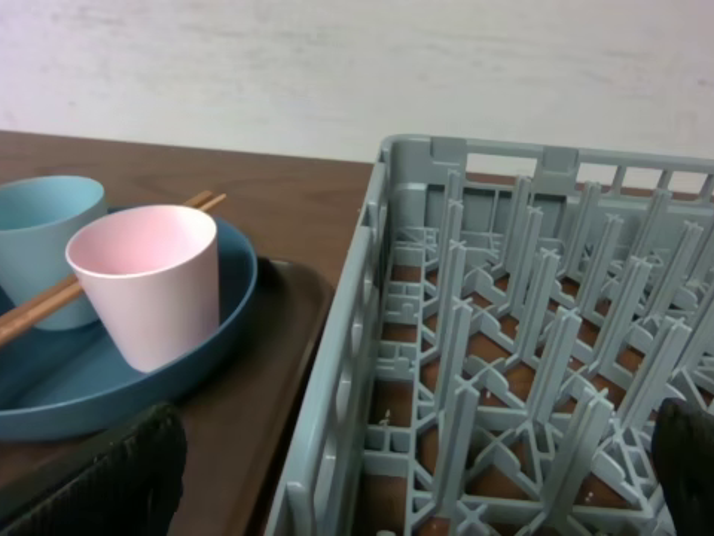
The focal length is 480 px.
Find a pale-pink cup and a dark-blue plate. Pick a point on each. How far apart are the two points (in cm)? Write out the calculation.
Pale-pink cup: at (142, 253), depth ≈ 29.9 cm
Dark-blue plate: at (52, 387), depth ≈ 28.1 cm
Gap across the image ≈ 9.0 cm
Depth gap = 29.9 - 28.1 = 1.8 cm
Straight-line distance = sqrt(gap across the image^2 + depth gap^2) = sqrt(9.0^2 + 1.8^2) = 9.2 cm
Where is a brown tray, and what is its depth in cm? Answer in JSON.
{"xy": [238, 411], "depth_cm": 28.0}
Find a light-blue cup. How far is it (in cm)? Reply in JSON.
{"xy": [66, 201], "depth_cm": 32.0}
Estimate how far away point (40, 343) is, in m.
0.31
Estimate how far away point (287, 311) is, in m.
0.36
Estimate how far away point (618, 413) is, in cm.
27.2
